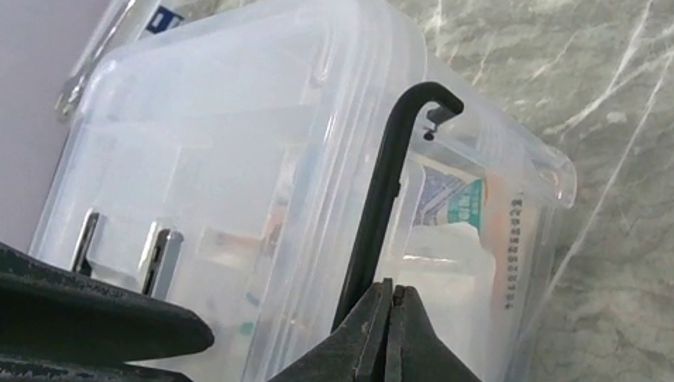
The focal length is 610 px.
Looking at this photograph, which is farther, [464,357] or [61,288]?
[464,357]

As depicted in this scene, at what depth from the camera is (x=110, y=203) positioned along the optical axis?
0.259m

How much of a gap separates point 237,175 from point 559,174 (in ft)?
0.437

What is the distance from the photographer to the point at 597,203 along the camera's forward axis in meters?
0.238

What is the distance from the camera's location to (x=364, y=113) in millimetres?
162

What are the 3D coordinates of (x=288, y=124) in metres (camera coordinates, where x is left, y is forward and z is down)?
(0.013, 0.177, -0.018)

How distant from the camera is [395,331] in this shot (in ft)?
0.355

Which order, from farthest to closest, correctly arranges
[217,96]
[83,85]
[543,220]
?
[83,85], [543,220], [217,96]

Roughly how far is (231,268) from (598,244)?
0.472 ft

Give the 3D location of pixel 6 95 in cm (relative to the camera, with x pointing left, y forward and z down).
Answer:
(38.7, 78.2, -11.2)

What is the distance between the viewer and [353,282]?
144 mm

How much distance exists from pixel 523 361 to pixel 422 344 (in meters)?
0.158

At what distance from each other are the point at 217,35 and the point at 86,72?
476 millimetres

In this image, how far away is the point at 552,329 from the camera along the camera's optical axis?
23.5 cm

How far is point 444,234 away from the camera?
0.216m

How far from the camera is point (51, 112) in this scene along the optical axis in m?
0.812

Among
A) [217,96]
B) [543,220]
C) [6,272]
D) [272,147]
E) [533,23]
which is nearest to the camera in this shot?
[6,272]

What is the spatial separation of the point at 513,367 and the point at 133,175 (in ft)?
0.559

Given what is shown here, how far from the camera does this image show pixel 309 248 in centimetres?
15.3

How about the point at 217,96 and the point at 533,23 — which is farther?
the point at 533,23

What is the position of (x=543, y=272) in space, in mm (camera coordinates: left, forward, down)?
(-86, 244, 34)

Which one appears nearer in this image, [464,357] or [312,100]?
[312,100]

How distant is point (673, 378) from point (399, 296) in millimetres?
126
